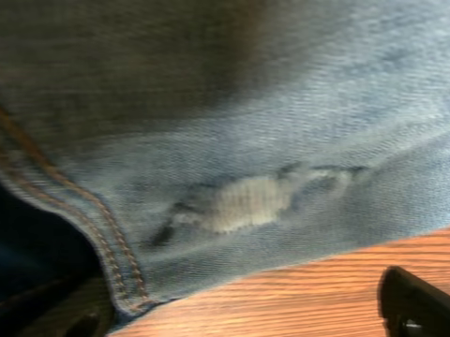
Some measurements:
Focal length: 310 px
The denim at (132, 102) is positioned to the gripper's left.
